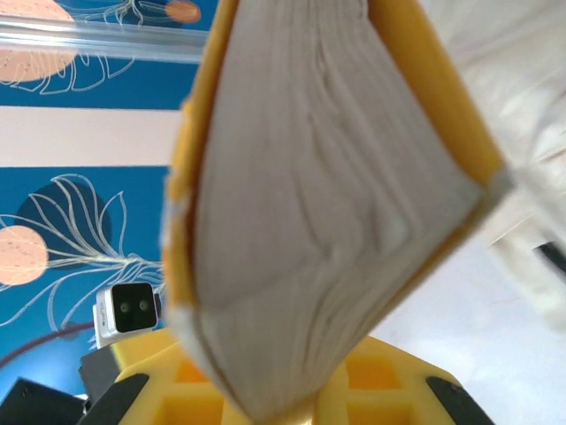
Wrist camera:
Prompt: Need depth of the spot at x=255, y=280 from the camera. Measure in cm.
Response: 5.0

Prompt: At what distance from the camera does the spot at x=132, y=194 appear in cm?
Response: 65.1

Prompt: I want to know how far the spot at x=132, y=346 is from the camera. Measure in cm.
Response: 20.6

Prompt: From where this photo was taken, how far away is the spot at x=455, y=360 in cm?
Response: 36.2

